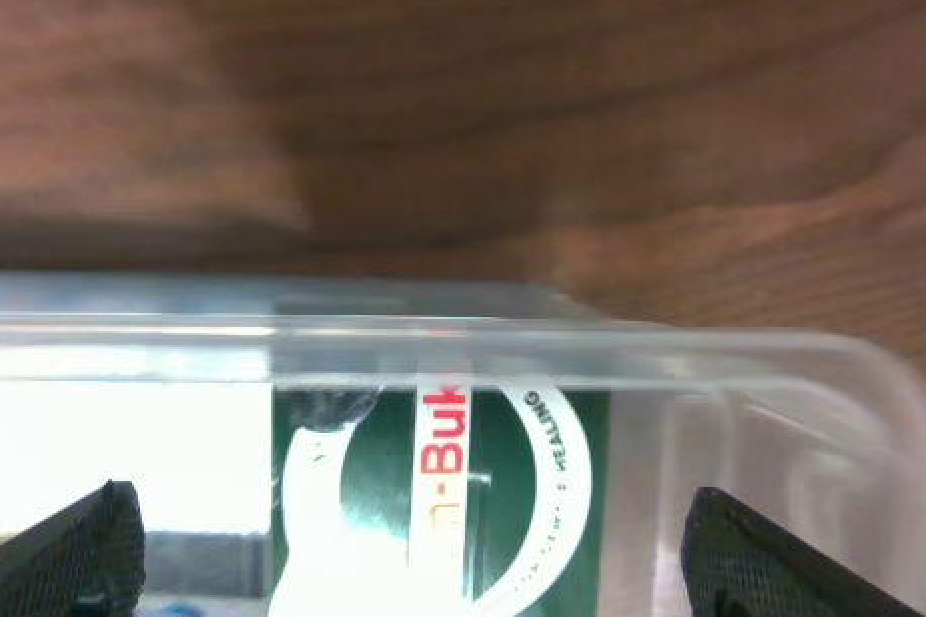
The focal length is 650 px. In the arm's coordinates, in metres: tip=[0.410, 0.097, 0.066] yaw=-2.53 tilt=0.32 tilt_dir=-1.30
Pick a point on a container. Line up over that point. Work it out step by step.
Container: at (786, 415)
Going straight down, the gripper lands at: (400, 480)
Gap right in the image ≈ 0.119 m
Gap up in the image ≈ -0.011 m (measured parallel to the ground, though from here the point appears above the landing spot)
Image right, in the arm's axes = (cos(yaw), sin(yaw)) = (cos(-2.53), sin(-2.53)) = (-0.819, -0.574)
Image up, in the arm's axes = (-sin(yaw), cos(yaw)) = (0.574, -0.819)
Move = gap right · image right + gap up · image up = 0.119 · (-0.819, -0.574) + (-0.011) · (0.574, -0.819) = (-0.104, -0.059) m
Goal = tip + move = (0.410, 0.097) + (-0.104, -0.059) = (0.306, 0.038) m
Distance to move = √((-0.104)² + (-0.059)²) = 0.120 m
Lined up before the move (within 0.02 m)? 0.120 ≥ 0.02, so no
